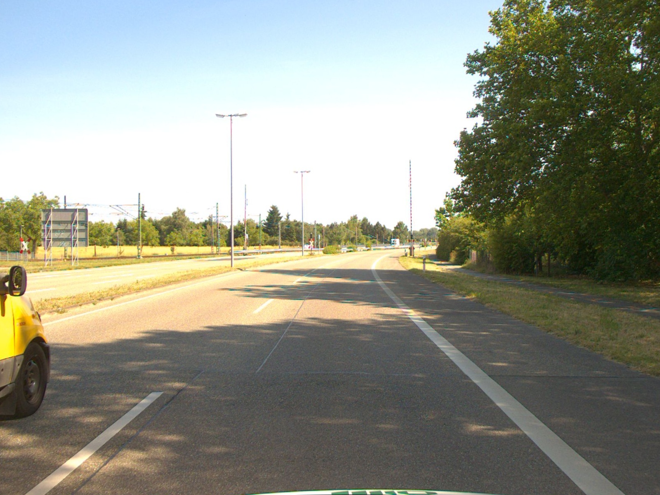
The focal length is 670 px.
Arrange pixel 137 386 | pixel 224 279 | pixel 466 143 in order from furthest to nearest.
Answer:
pixel 466 143 → pixel 224 279 → pixel 137 386

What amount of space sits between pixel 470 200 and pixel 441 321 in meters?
21.1

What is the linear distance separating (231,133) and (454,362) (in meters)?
38.8

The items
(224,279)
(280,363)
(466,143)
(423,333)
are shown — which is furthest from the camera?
(466,143)

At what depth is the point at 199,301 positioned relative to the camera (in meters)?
18.1

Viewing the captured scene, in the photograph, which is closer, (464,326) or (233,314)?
(464,326)

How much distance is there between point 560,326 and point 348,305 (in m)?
6.48

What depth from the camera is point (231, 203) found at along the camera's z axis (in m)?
45.6

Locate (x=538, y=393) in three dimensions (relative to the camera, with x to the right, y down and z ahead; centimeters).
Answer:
(218, 145, 688)

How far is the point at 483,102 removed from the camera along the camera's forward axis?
3691cm

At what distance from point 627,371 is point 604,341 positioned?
6.76 feet

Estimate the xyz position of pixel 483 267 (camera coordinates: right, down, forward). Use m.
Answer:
(12.04, 1.49, 52.10)

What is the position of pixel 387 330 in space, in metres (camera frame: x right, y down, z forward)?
(1.04, 1.43, 12.01)

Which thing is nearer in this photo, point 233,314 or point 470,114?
point 233,314

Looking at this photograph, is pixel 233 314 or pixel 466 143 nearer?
pixel 233 314

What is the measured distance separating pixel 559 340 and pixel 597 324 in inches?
114

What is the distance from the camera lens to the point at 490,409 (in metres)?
6.24

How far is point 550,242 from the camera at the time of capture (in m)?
44.3

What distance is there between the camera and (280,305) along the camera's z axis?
1697cm

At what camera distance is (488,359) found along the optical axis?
8992 mm

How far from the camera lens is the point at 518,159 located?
3022cm

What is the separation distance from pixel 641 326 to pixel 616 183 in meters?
19.2

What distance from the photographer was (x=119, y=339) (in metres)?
10.8
